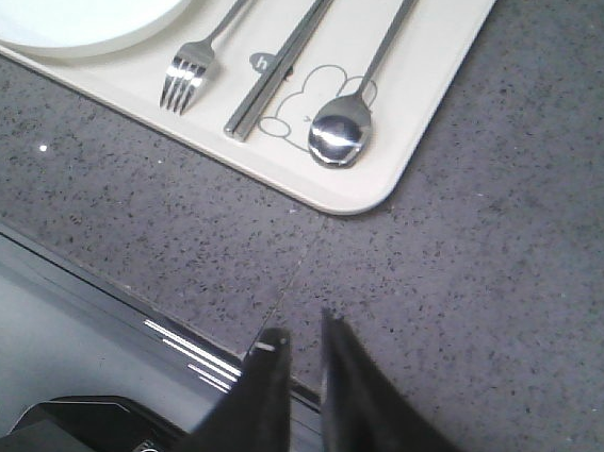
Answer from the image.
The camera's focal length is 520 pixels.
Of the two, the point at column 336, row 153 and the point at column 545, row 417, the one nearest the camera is the point at column 545, row 417.
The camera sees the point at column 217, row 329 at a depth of 280 millimetres.
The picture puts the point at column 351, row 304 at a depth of 287 millimetres.
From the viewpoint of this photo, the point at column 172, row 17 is 353 millimetres away.
